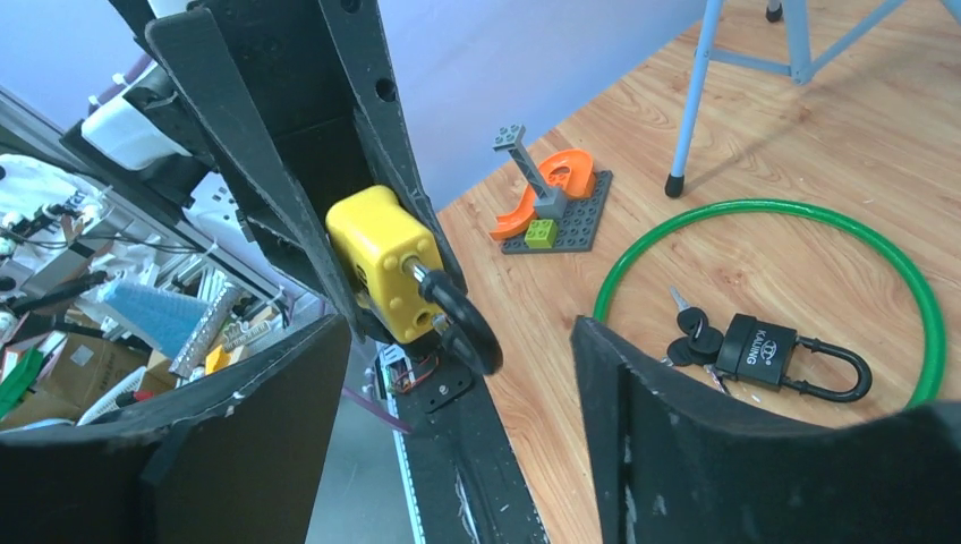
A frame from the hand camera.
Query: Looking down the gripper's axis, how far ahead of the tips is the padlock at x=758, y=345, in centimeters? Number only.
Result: 12.4
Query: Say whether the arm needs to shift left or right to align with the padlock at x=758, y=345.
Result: right
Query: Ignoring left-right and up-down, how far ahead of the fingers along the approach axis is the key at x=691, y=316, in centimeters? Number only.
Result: 17.9
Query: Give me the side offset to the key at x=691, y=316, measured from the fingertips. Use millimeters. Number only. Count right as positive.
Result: 211
